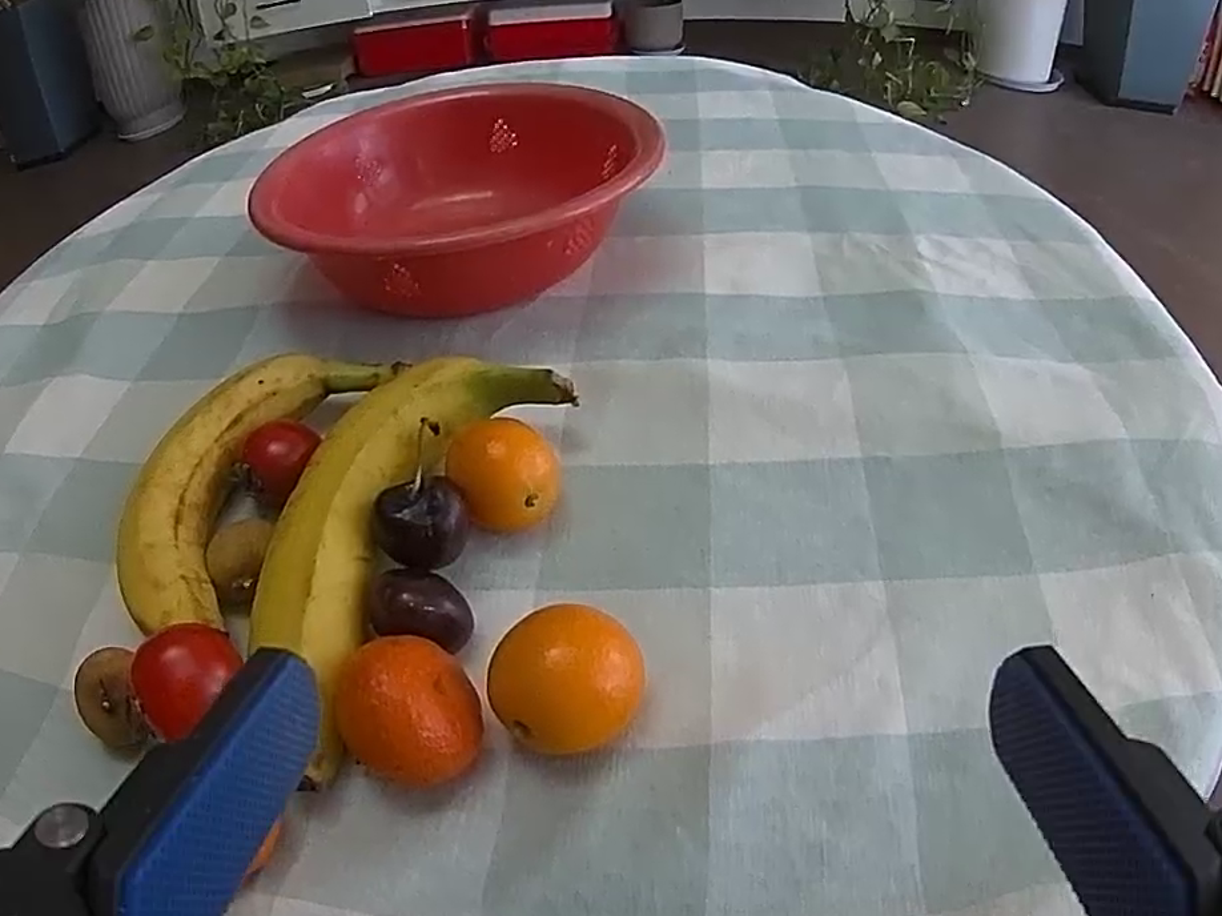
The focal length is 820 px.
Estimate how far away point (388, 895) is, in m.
0.17
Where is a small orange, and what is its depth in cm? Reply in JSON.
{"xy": [498, 461], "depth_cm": 24.7}
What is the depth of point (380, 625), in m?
0.21
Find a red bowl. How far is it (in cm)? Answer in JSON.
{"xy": [467, 196], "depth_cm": 43.8}
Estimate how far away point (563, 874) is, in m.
0.17
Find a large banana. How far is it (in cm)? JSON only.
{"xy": [320, 557], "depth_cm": 21.5}
